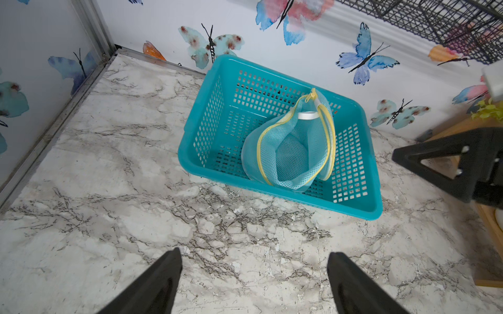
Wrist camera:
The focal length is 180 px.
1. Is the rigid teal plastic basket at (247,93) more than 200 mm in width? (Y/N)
Y
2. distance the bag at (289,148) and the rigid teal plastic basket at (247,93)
approx. 159 mm
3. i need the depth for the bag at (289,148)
approx. 423 mm
